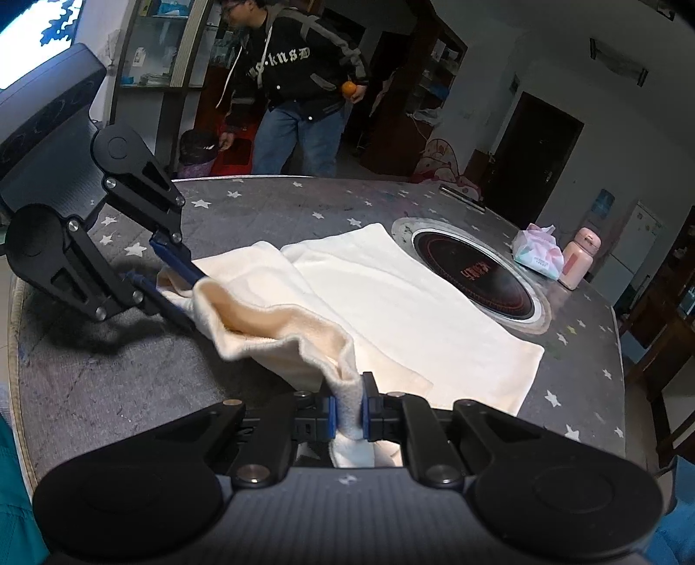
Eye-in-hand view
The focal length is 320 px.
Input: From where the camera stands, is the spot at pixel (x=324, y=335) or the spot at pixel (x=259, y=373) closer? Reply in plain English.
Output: From the camera's viewpoint, the closer of the spot at pixel (x=324, y=335) and the spot at pixel (x=259, y=373) is the spot at pixel (x=324, y=335).
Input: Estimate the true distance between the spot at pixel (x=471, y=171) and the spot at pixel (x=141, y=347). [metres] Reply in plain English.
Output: Straight-line distance, the spot at pixel (x=471, y=171) to the spot at pixel (x=141, y=347): 4.637 m.
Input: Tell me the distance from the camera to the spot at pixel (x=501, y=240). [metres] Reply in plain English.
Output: The depth of the spot at pixel (x=501, y=240) is 0.731 m.
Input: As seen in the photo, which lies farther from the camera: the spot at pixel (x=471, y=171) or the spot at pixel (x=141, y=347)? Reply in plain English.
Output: Between the spot at pixel (x=471, y=171) and the spot at pixel (x=141, y=347), the one lying at greater depth is the spot at pixel (x=471, y=171).
